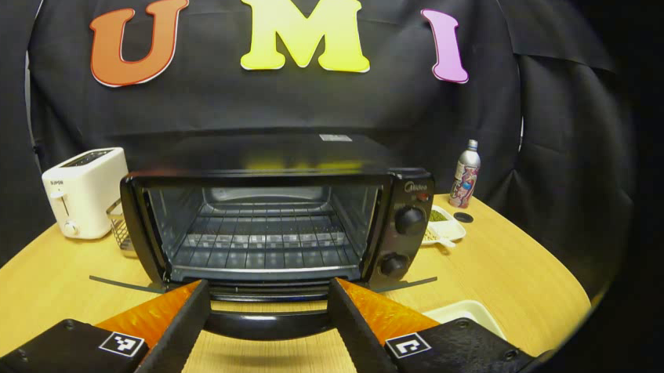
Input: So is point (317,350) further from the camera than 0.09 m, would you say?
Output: yes
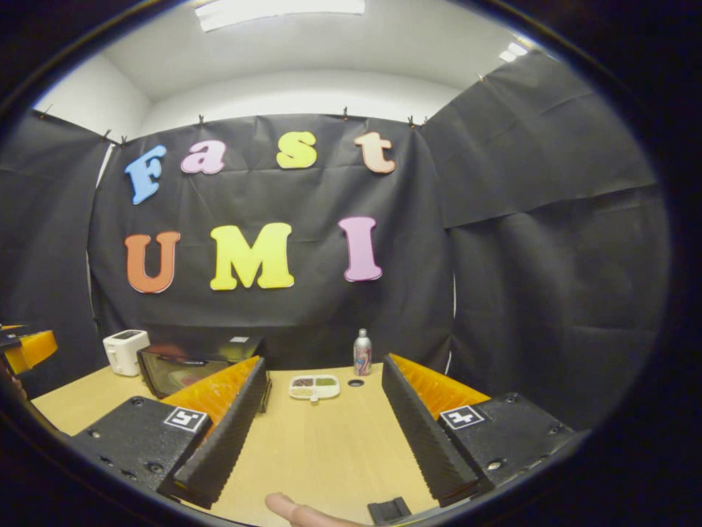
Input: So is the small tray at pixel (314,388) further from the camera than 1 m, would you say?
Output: no
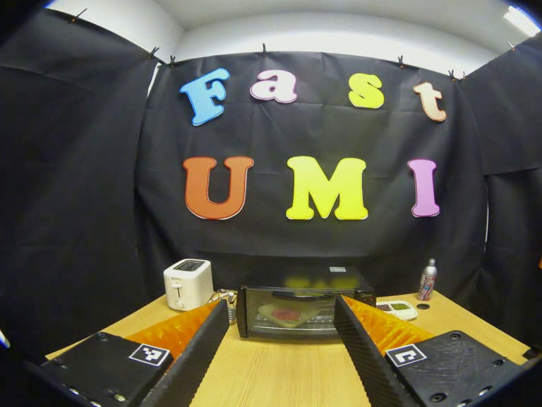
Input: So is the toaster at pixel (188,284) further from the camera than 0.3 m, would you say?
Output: yes
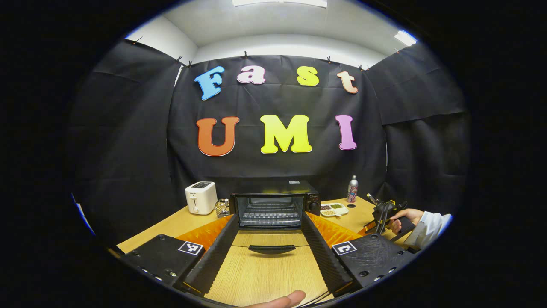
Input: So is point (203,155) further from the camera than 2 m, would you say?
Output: no
